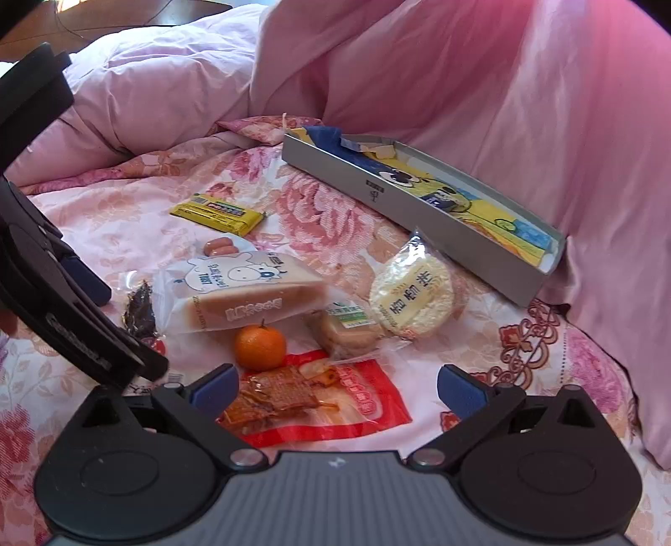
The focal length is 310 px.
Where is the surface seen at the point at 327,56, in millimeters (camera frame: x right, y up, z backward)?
(-20, 414, -436)

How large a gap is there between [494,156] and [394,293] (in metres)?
0.331

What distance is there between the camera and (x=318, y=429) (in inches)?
6.99

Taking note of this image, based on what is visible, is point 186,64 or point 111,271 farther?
point 186,64

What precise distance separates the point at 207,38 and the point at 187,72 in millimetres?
218

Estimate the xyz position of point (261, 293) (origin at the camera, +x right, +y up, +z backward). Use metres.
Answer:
(-0.052, -0.002, -0.205)

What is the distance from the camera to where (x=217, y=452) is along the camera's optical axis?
2.18 inches

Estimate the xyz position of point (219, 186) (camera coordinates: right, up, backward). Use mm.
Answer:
(-168, 147, -397)

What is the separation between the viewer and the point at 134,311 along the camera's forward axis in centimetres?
19.6

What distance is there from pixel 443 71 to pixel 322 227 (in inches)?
17.69

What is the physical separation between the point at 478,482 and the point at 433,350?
218 millimetres

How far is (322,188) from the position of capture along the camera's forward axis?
0.351 metres

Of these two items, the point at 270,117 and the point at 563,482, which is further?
the point at 270,117

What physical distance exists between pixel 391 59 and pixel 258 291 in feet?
1.558

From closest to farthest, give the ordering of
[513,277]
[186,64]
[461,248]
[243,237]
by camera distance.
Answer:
[513,277] → [461,248] → [243,237] → [186,64]

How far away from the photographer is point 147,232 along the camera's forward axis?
280 millimetres

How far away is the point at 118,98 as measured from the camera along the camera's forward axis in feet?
1.009

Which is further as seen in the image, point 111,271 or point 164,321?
point 111,271

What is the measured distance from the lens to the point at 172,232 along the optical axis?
0.965 ft

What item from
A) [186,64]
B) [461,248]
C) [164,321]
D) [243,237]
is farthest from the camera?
[186,64]

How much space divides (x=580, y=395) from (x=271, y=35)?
0.578 metres

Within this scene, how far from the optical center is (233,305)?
19.4cm

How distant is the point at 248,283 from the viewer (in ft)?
0.697
